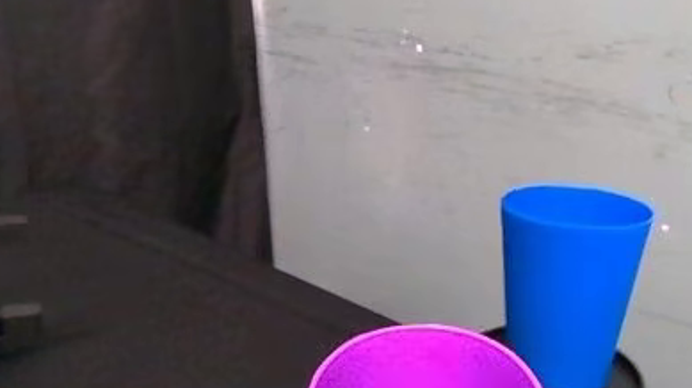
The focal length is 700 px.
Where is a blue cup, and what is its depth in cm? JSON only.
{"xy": [573, 237], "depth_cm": 27.2}
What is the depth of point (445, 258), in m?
0.897
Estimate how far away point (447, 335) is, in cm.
16.2
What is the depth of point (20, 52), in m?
0.829
